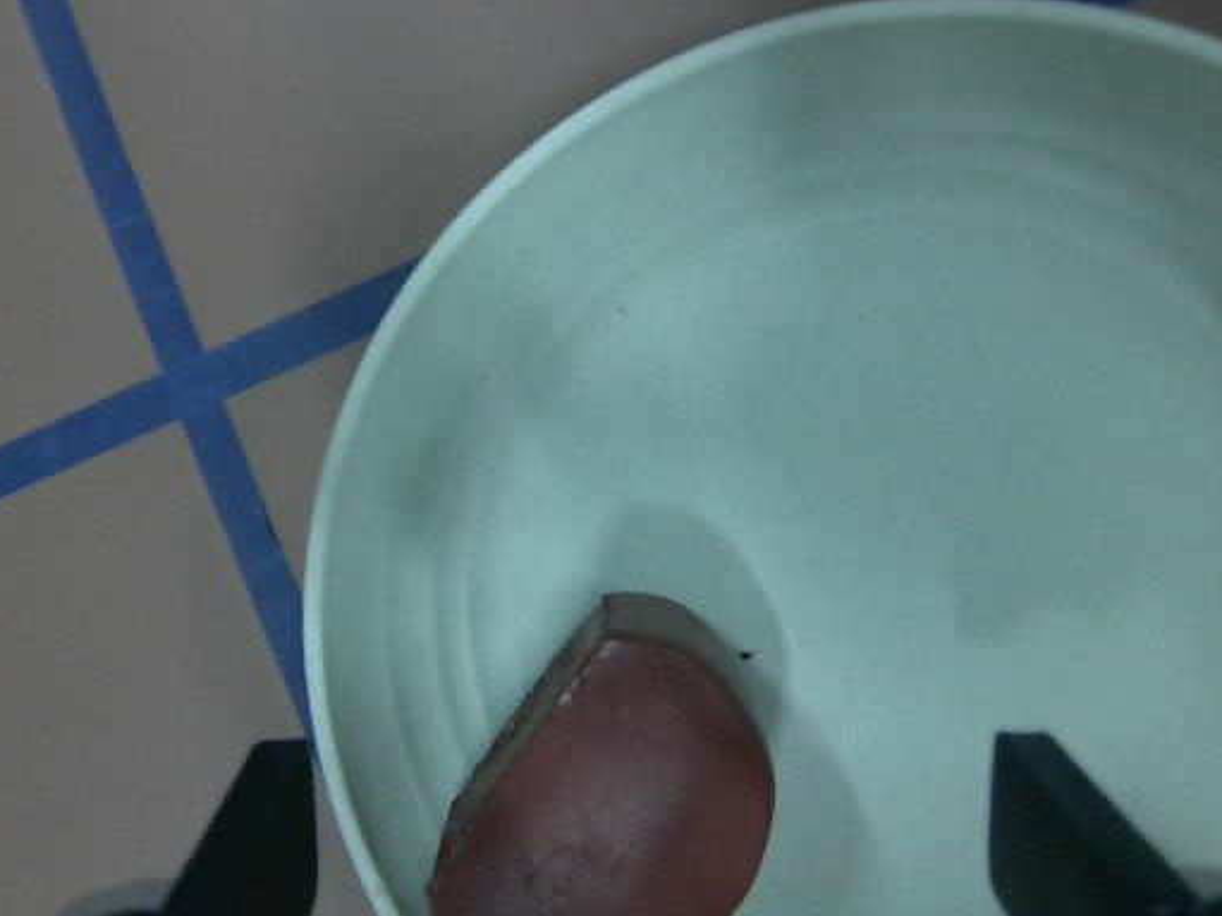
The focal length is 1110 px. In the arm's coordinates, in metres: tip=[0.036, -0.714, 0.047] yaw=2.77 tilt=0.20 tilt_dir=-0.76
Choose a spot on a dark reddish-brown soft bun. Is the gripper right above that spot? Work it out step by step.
Dark reddish-brown soft bun: at (613, 790)
Where the gripper would land: (647, 750)
Error right in the picture: about -0.005 m
Error up in the picture: about -0.006 m
Picture right, in the arm's axes = (cos(yaw), sin(yaw)) = (cos(2.77), sin(2.77)) = (-0.932, 0.363)
Picture up, in the arm's axes = (-sin(yaw), cos(yaw)) = (-0.363, -0.932)
Move = error right * picture right + error up * picture up = -0.005 * (-0.932, 0.363) + (-0.006) * (-0.363, -0.932) = (0.007, 0.004) m
New position = tip + move = (0.036, -0.714) + (0.007, 0.004) = (0.043, -0.710) m
Distance to move = sqrt(0.007^2 + 0.004^2) = 0.008 m
Lined up (within 0.02 m)? 0.008 < 0.02, so yes
